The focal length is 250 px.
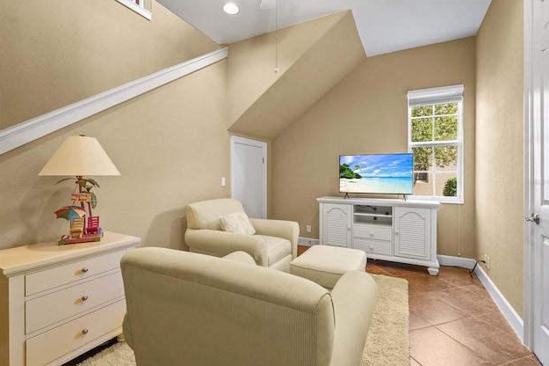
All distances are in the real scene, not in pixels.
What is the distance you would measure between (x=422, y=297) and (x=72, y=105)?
3553mm

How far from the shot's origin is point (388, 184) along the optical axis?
3.52 metres

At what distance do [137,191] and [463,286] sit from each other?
358cm

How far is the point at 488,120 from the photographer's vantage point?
107 inches

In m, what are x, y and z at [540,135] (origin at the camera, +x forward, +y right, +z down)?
(1.66, 1.76, -0.31)

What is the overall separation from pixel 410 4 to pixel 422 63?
111cm

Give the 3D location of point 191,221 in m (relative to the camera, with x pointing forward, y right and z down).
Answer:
(2.74, -0.90, 0.41)

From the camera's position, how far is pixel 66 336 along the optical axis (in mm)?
1539

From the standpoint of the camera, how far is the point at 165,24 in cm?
287

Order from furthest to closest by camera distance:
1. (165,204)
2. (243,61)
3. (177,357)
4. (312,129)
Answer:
(312,129), (243,61), (165,204), (177,357)

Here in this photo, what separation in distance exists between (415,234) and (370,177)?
961 mm

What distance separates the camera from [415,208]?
3160 mm

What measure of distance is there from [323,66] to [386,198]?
2089mm

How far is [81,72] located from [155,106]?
0.64 metres

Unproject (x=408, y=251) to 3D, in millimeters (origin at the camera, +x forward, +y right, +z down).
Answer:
(3200, 1696, 863)

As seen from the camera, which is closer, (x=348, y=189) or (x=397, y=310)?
(x=397, y=310)

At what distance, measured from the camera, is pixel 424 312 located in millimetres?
2269

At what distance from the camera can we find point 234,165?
12.2 feet

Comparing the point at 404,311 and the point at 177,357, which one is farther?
the point at 404,311

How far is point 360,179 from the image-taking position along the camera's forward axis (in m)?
3.74

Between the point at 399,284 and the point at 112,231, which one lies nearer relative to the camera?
the point at 112,231

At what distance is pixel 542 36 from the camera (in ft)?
5.33

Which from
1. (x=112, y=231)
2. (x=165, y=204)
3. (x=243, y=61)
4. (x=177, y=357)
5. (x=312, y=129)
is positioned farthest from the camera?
(x=312, y=129)
